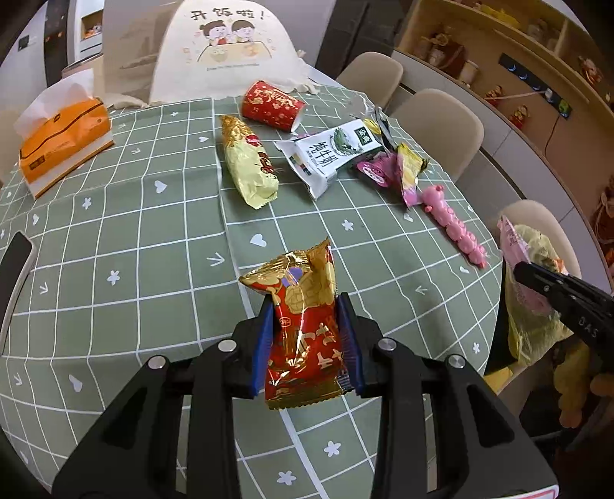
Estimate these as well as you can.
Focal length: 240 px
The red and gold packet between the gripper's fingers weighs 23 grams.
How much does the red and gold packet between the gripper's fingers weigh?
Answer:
The red and gold packet weighs 23 grams.
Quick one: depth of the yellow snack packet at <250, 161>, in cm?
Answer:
roughly 23.4 cm
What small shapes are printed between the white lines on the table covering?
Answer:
Hearts, stars and arrows
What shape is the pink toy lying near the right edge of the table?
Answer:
Long, thin and bumpy
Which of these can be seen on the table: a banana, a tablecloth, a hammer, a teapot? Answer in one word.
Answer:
Tablecloth
